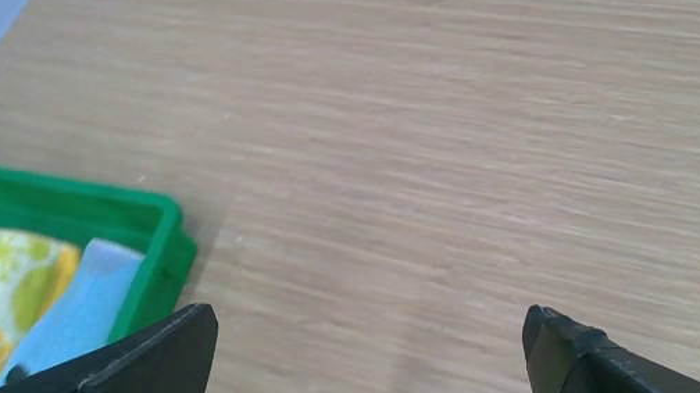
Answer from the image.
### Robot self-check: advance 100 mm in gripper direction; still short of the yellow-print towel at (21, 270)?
Yes

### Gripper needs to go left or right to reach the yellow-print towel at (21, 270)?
Left

